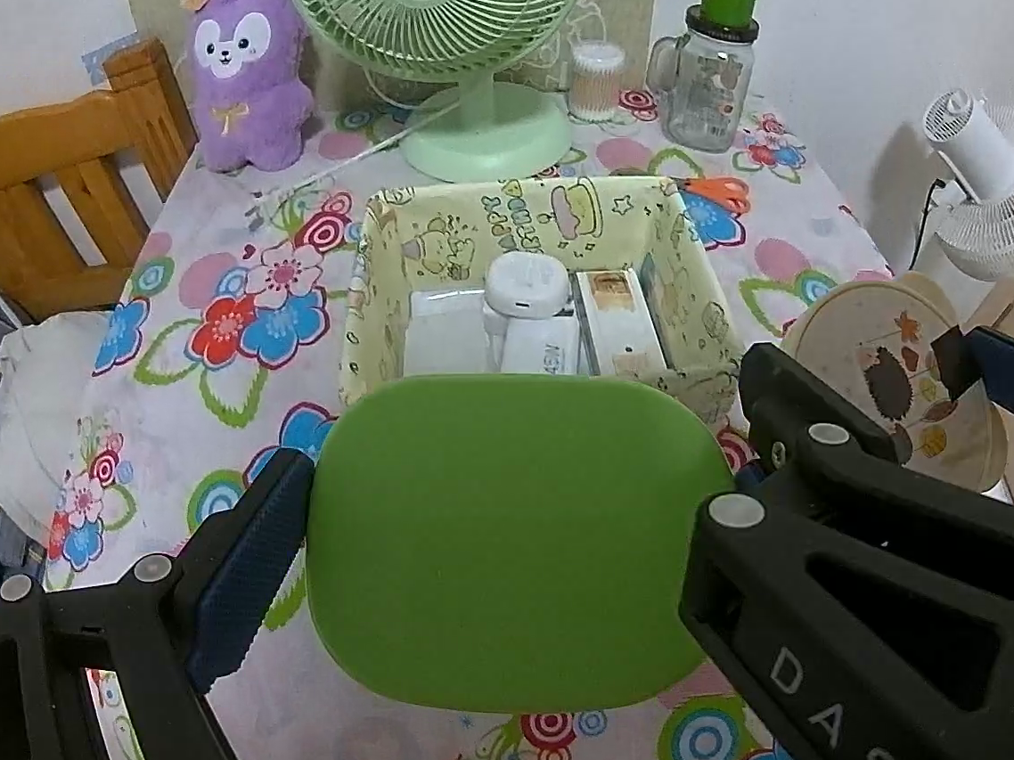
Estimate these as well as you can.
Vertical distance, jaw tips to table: 0.19 m.
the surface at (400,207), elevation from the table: 0.09 m.
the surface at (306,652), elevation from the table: 0.00 m.
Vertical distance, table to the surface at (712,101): 0.06 m.
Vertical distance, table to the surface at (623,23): 0.08 m.
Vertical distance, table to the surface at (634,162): 0.00 m.
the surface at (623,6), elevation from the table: 0.10 m.
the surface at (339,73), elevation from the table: 0.05 m.
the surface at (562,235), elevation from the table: 0.06 m.
